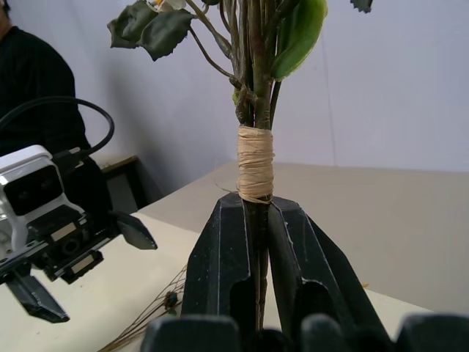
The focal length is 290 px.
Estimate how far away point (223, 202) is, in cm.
8.5
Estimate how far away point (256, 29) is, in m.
0.09
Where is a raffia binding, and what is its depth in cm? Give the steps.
Position in the image: (254, 163)
Edges: (256, 128), (256, 202)
Size in the image = 202 - 128 = 74 px
True size: about 2.3 cm
Distance = focal length * true size / size in the image = 290 * 2.3 / 74 = 9.0 cm
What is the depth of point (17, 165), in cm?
23.3
